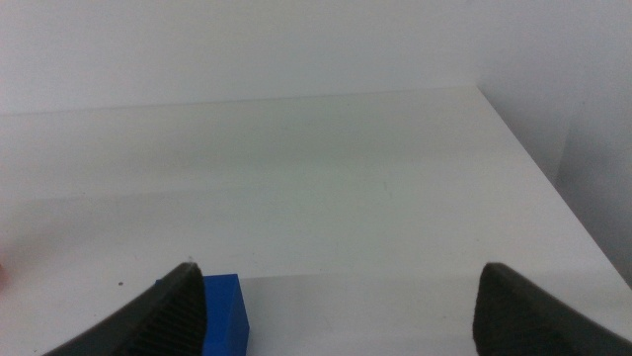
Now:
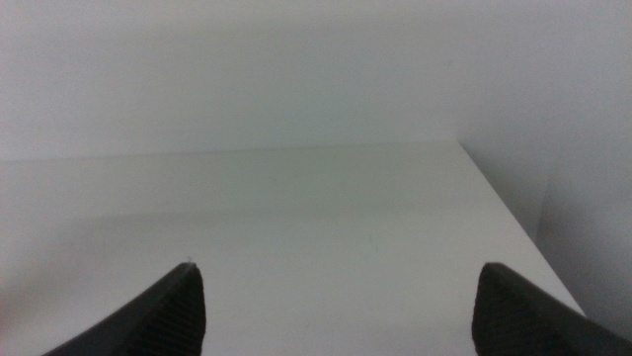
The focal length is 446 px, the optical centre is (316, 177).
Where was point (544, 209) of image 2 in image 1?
[566, 154]
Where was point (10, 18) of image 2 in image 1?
out of view
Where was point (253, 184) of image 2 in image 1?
[265, 136]
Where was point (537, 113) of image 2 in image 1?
[561, 52]
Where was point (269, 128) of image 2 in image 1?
[279, 78]
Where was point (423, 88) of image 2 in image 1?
[440, 29]
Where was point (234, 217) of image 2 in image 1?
[247, 169]
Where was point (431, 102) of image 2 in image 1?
[448, 44]
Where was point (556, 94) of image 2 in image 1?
[582, 31]
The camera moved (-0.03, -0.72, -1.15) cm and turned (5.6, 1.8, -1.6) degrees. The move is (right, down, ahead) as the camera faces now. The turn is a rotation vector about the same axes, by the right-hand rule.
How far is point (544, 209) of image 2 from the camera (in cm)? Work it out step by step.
In image 1: (566, 154)
Lens distortion: small
Corrected for the turn = (566, 154) rotated by (-5.6, -1.8, 1.6) degrees = (548, 204)
Disparity in y = 204 - 209 = -5 px, too small to triangulate
Estimated depth: about 68.3 cm
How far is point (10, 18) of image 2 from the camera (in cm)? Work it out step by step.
In image 1: out of view, so can't triangulate
Estimated depth: about 55.6 cm
